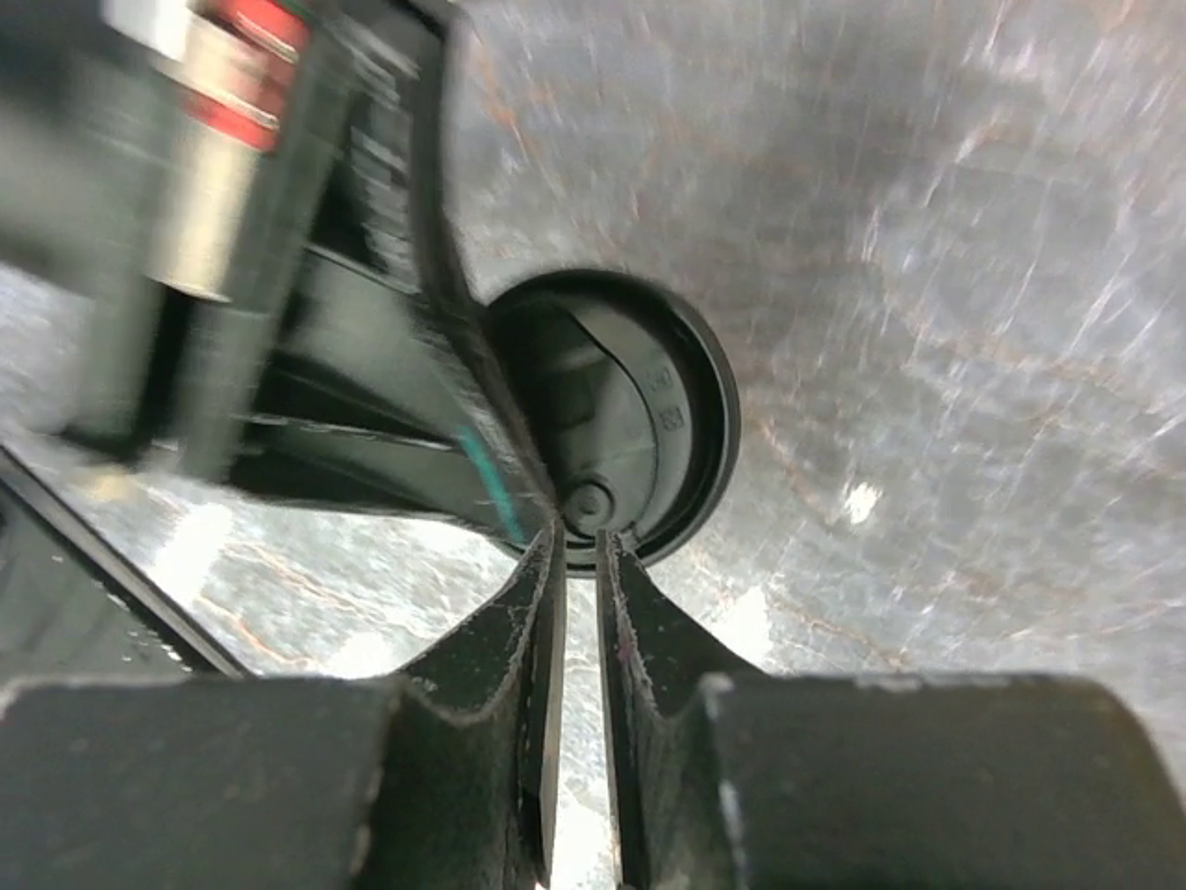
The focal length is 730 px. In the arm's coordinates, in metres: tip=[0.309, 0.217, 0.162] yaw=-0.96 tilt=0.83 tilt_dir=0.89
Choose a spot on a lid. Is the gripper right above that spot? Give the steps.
Lid: at (649, 418)
Going straight down, the gripper lands at: (580, 547)
Offset right in the image ≈ 0.006 m
Offset up in the image ≈ 0.025 m
Image right, in the arm's axes = (cos(yaw), sin(yaw)) = (cos(-0.96), sin(-0.96)) = (0.574, -0.819)
Image up, in the arm's axes = (-sin(yaw), cos(yaw)) = (0.819, 0.574)
Move = offset right × image right + offset up × image up = 0.006 × (0.574, -0.819) + 0.025 × (0.819, 0.574) = (0.024, 0.009) m
New position = tip + move = (0.309, 0.217) + (0.024, 0.009) = (0.333, 0.226) m
Length of the move = √(0.024² + 0.009²) = 0.026 m
Lined up (within 0.02 m)? 0.026 ≥ 0.02, so no
